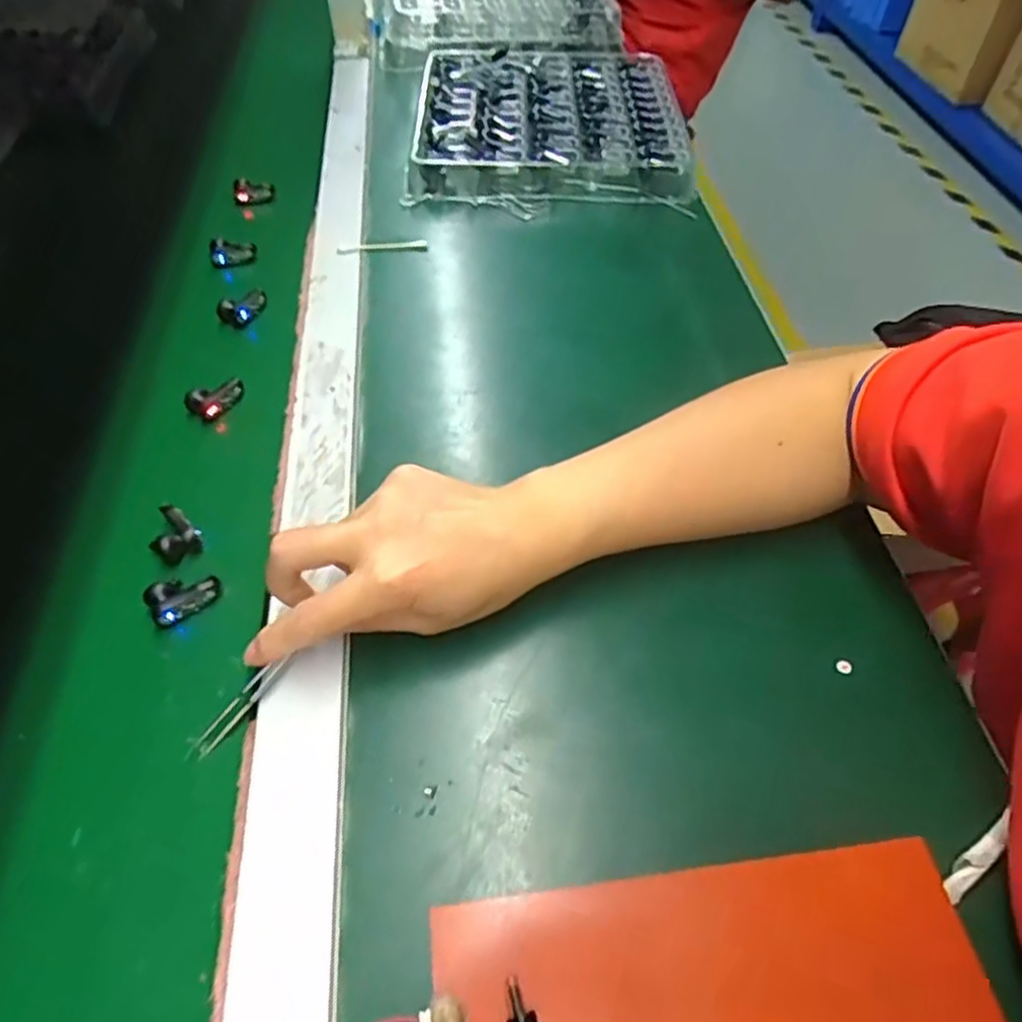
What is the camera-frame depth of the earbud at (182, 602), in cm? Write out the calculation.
Edges: (149, 614), (220, 581)
Physical span across the view ≈ 4.2 cm
Span in the image = √((220 - 149)² + (614 - 581)²) = 78 px
Focal length ≈ 700 px
Depth = focal length × physical span / span in the image = 700 × 4.2 / 78 = 37.7 cm
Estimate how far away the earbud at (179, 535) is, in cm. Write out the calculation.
Edges: (173, 504), (173, 567)
Physical span across the view ≈ 3.5 cm
Span in the image = 567 - 504 = 63 px
Depth = focal length × physical span / span in the image = 700 × 3.5 / 63 = 38.9 cm
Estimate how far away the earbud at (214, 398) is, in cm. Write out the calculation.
Edges: (185, 406), (244, 391)
Physical span across the view ≈ 4.0 cm
Span in the image = √((244 - 185)² + (406 - 391)²) = 61 px
Depth = focal length × physical span / span in the image = 700 × 4.0 / 61 = 45.9 cm
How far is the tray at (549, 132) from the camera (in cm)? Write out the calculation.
Edges: (413, 130), (691, 145)
Physical span across the view ≈ 27.3 cm
Span in the image = √((691 - 413)² + (145 - 130)²) = 278 px
Depth = focal length × physical span / span in the image = 700 × 27.3 / 278 = 68.7 cm
